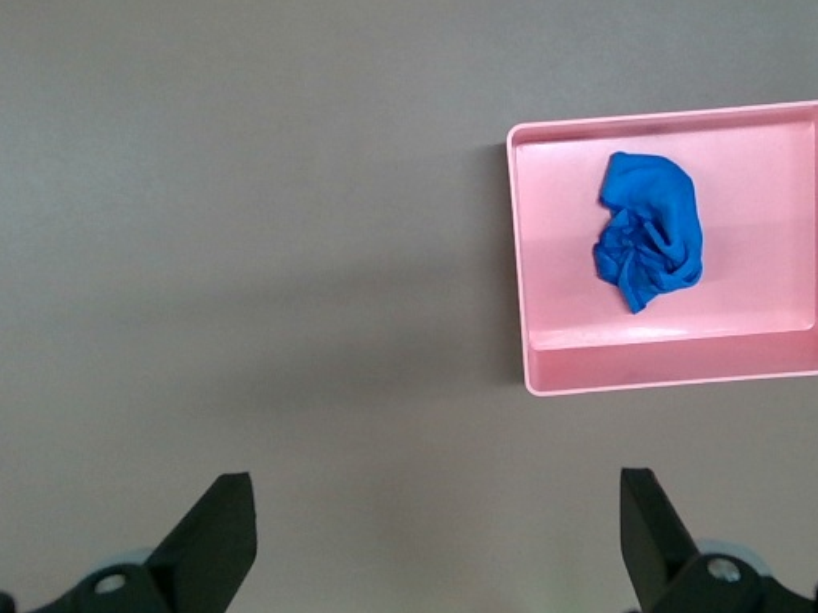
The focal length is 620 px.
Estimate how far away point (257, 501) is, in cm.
68.5
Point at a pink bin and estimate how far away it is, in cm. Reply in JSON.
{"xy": [789, 177], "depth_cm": 61.4}
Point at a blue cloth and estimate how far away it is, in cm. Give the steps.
Location: (647, 252)
Endpoints: (647, 156), (647, 302)
Apparent span = 302 - 156 = 146 px
True span ≈ 14.3 cm
Distance from the camera = focal length × true span / apparent span = 620 × 14.3 / 146 = 60.7 cm
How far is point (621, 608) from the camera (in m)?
0.697
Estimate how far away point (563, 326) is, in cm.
64.5
